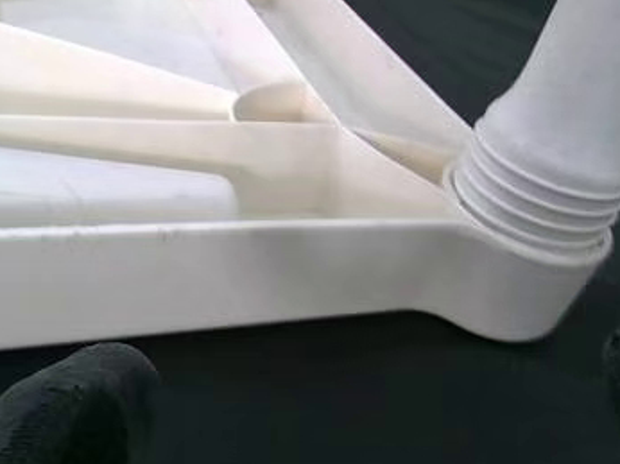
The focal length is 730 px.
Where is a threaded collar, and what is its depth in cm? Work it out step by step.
Position in the image: (540, 187)
Opposite edges: (449, 173), (609, 231)
Size in the image = √((609 − 449)² + (231 − 173)²) = 170 px
Actual size ≈ 5.0 cm
Distance from the camera = focal length × actual size ÷ size in the image = 730 × 5.0 ÷ 170 = 21.5 cm
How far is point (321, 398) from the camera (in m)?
0.202
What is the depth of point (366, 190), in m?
0.229
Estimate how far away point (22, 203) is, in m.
0.176
